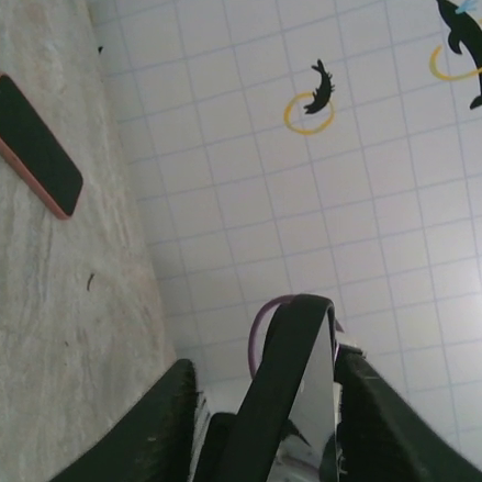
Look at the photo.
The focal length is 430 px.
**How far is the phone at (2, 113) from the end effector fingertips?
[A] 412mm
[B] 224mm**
[A] 412mm

